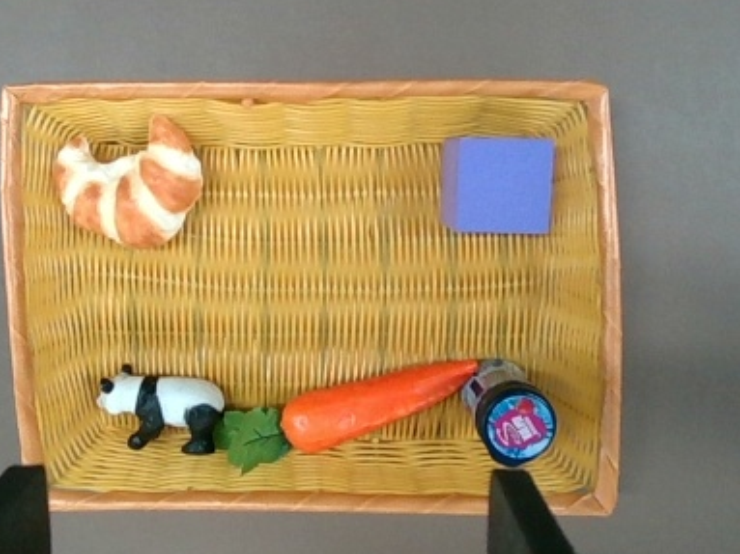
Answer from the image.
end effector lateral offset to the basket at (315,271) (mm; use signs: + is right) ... 10
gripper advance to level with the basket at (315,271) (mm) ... 377
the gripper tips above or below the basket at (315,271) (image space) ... below
